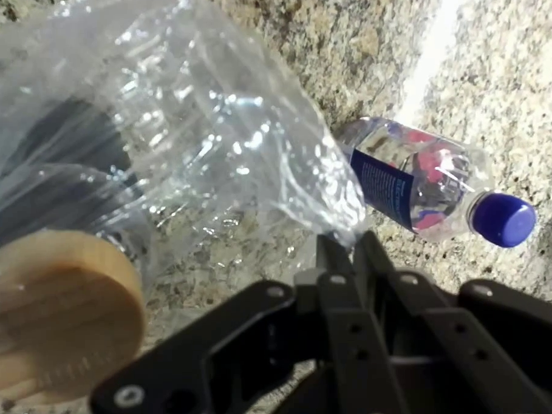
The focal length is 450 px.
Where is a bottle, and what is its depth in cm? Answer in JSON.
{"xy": [430, 190], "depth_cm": 29.0}
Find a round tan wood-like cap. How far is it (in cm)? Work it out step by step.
Location: (52, 322)
Edge pixels: (27, 404), (83, 232)
Apparent size = sqrt((83 - 27)^2 + (404 - 232)^2) = 181 px
Actual size ≈ 5.2 cm
Depth = focal length * actual size / apparent size = 450 * 5.2 / 181 = 12.9 cm
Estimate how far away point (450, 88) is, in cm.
42.5
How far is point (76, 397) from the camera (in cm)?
13.6
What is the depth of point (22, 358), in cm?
12.5
